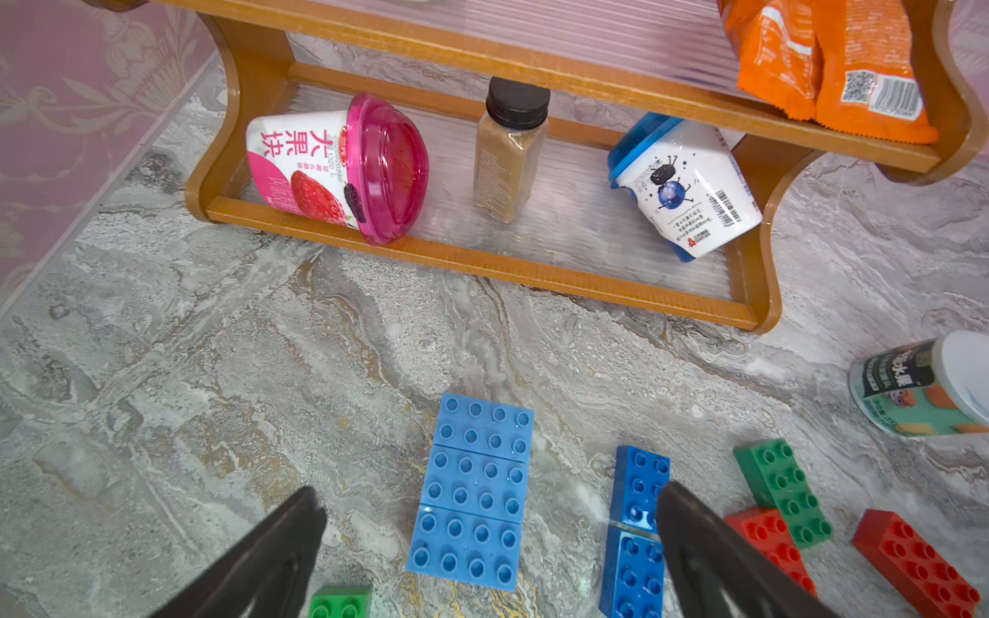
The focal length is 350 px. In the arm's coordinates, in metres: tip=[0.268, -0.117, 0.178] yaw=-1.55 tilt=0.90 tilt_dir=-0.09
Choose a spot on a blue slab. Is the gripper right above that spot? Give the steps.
Blue slab: at (476, 492)
Spot straight below the gripper: (463, 484)
Gap right in the image ≈ 0.008 m
Gap up in the image ≈ -0.004 m
Image right, in the arm's axes = (cos(yaw), sin(yaw)) = (cos(-1.55), sin(-1.55)) = (0.021, -1.000)
Image up, in the arm's axes = (-sin(yaw), cos(yaw)) = (1.000, 0.021)
Move = gap right × image right + gap up × image up = 0.008 × (0.021, -1.000) + (-0.004) × (1.000, 0.021) = (-0.004, -0.008) m
New position = tip + move = (0.268, -0.117) + (-0.004, -0.008) = (0.264, -0.125) m
Distance to move = √((-0.004)² + (-0.008)²) = 0.009 m
Lined up (within 0.02 m)? 0.009 < 0.02, so yes
